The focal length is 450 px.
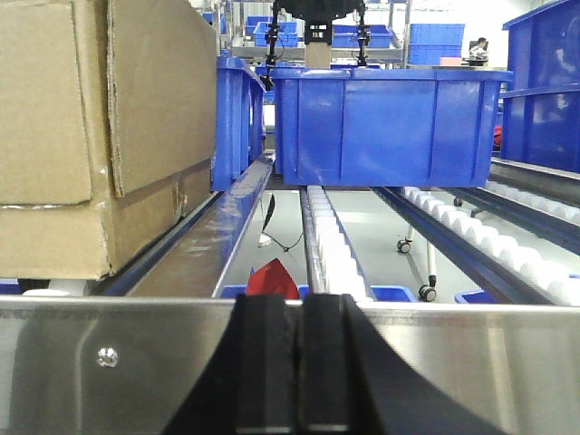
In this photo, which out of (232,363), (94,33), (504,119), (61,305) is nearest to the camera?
(232,363)

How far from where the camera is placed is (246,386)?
0.253 ft

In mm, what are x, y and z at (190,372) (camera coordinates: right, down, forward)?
(-45, 76, 202)

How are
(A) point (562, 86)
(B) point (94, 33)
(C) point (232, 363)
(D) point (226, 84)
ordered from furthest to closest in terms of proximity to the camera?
(A) point (562, 86), (D) point (226, 84), (B) point (94, 33), (C) point (232, 363)

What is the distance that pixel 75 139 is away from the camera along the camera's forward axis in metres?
0.256

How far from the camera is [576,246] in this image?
491 millimetres

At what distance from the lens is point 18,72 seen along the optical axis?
0.245 m

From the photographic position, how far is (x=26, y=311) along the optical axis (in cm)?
20.0

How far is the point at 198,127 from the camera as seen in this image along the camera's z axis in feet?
1.510

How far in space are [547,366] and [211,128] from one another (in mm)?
426

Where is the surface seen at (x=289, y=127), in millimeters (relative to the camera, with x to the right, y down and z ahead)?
(0, -116, 682)

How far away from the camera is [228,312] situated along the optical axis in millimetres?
207

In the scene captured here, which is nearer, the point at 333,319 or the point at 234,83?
the point at 333,319

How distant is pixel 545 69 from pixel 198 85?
2.364 feet

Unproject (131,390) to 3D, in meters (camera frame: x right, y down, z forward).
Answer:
(-0.070, 0.083, 0.198)

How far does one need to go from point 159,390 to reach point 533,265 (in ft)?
0.883

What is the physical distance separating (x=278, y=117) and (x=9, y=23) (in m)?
0.485

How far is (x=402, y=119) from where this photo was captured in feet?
2.198

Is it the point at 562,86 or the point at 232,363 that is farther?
the point at 562,86

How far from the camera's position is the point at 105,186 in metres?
0.260

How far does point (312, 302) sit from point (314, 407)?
3.1cm

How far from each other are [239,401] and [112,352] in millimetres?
150

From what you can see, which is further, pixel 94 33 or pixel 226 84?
pixel 226 84
